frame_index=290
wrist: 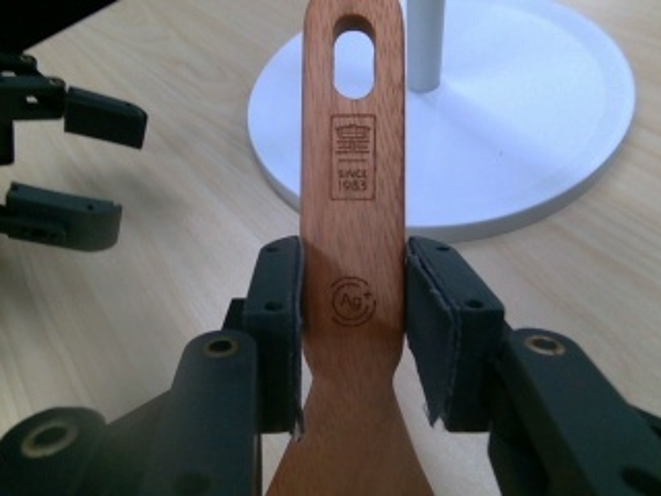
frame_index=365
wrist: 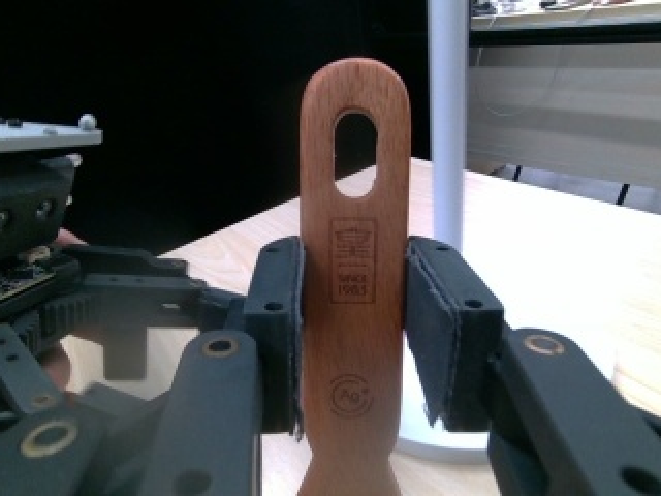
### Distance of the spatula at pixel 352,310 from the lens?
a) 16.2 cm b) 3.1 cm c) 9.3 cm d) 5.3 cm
c) 9.3 cm

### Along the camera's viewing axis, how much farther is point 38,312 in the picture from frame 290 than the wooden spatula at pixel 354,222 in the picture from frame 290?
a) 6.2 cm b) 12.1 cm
b) 12.1 cm

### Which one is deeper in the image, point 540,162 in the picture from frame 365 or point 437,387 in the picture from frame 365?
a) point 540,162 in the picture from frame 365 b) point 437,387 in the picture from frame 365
a) point 540,162 in the picture from frame 365

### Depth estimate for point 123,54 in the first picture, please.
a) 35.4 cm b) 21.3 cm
a) 35.4 cm

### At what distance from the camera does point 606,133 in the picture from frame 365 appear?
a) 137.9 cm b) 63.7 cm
a) 137.9 cm

